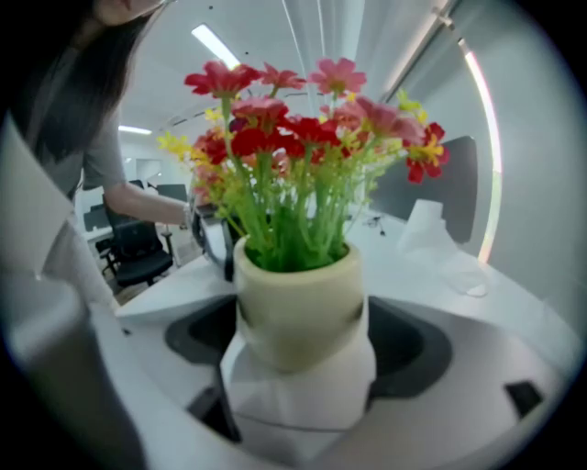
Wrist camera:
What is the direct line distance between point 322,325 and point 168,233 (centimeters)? 146.2 cm.
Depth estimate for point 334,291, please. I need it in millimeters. 56 mm.
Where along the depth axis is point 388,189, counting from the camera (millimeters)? 569 mm.
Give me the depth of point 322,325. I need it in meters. 0.056 m.
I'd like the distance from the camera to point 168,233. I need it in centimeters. 97.7 cm.
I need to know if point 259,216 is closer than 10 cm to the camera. Yes.
